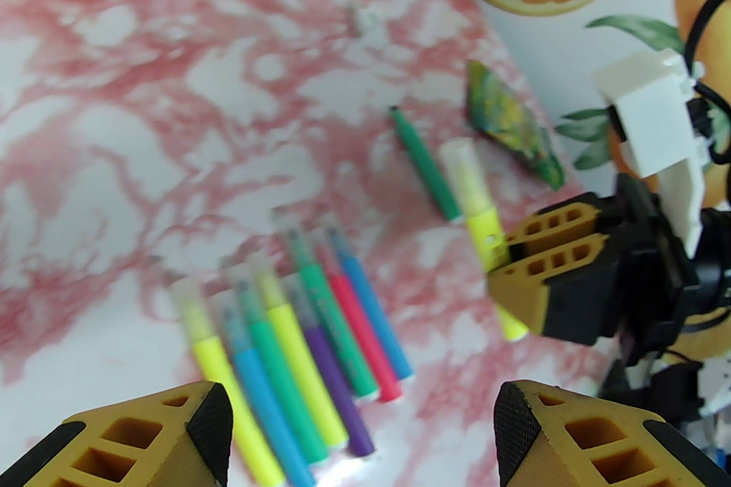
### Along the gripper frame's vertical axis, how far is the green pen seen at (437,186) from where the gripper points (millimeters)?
87 mm down

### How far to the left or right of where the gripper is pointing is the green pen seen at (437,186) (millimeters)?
86 mm to the right

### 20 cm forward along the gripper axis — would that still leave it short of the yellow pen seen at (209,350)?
no

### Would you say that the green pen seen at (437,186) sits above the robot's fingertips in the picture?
yes

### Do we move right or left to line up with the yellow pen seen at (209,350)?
left

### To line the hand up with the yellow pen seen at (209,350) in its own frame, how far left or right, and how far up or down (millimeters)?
71 mm to the left; 89 mm down

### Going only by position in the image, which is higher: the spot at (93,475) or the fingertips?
the fingertips

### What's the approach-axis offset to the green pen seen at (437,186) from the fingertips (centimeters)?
27.9 cm

